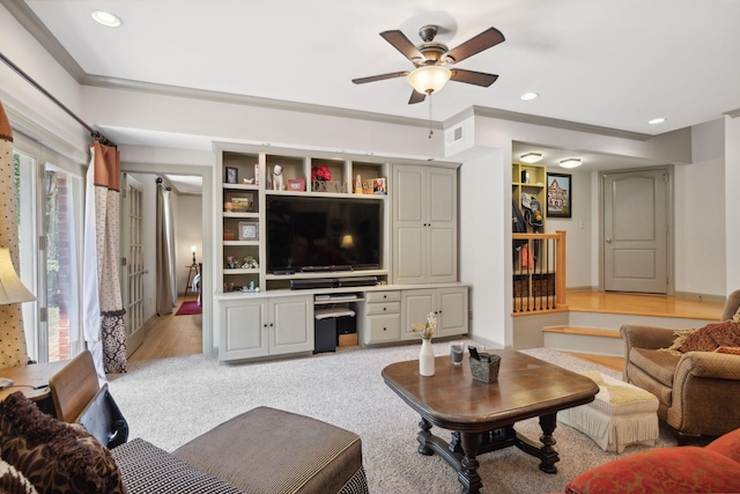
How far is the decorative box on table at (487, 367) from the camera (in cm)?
201.4
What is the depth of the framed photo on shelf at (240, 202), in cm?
410.2
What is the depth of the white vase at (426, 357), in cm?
213.1
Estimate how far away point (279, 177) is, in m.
4.096
